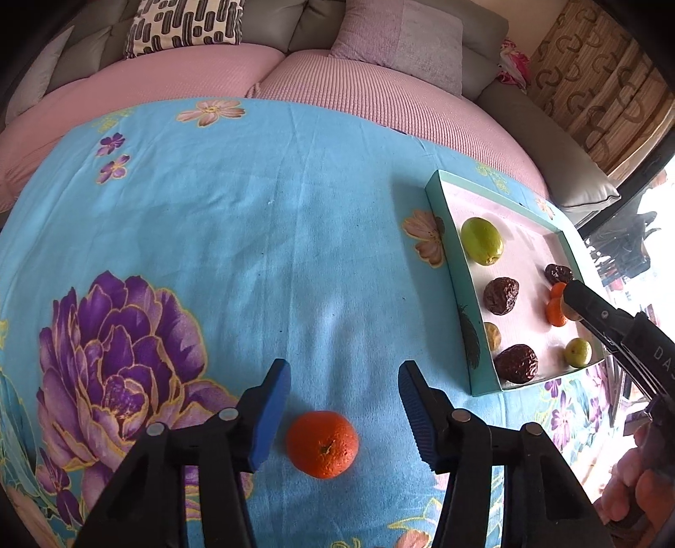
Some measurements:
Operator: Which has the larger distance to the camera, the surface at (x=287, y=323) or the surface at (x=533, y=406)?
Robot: The surface at (x=533, y=406), it's more distant.
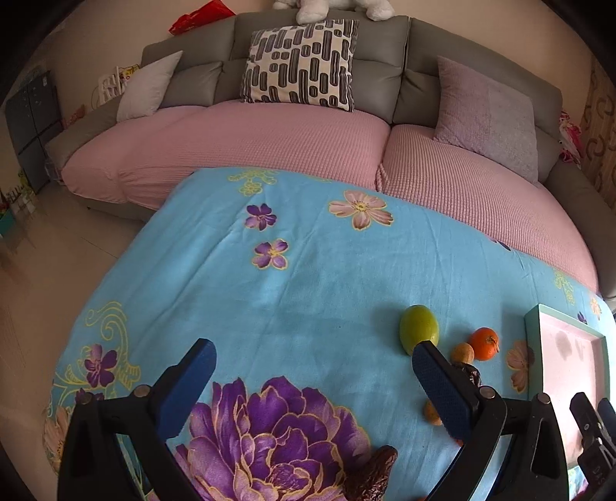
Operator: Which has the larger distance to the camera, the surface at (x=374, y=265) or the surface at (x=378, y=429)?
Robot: The surface at (x=374, y=265), it's more distant.
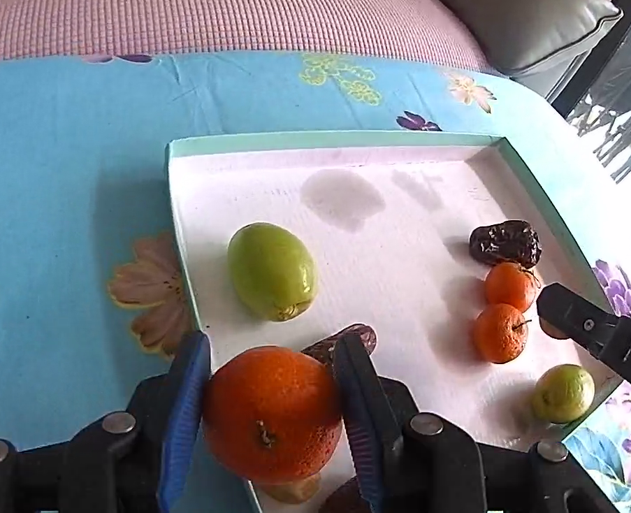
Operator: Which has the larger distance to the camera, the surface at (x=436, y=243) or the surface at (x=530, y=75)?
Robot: The surface at (x=530, y=75), it's more distant.
